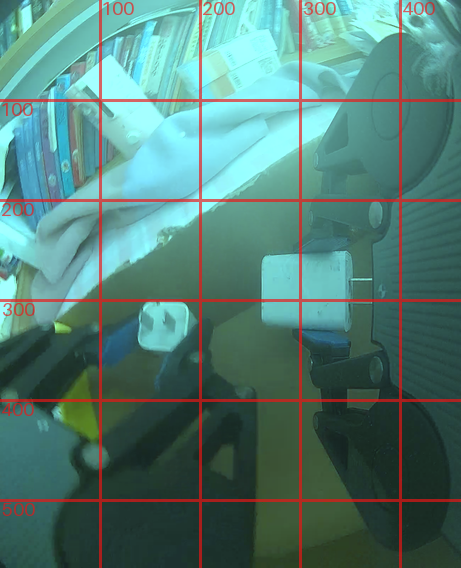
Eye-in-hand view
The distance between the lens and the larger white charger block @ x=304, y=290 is 0.129 m.
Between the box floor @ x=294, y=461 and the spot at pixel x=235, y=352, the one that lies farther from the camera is the spot at pixel x=235, y=352.
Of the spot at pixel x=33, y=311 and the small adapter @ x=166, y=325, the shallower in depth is the small adapter @ x=166, y=325.
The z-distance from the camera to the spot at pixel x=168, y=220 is 0.315 m.
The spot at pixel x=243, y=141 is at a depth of 0.290 m.
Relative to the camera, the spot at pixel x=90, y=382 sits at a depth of 0.147 m.
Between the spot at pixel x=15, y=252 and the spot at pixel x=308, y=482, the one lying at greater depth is the spot at pixel x=15, y=252.
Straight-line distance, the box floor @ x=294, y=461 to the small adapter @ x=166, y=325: 0.135 m.
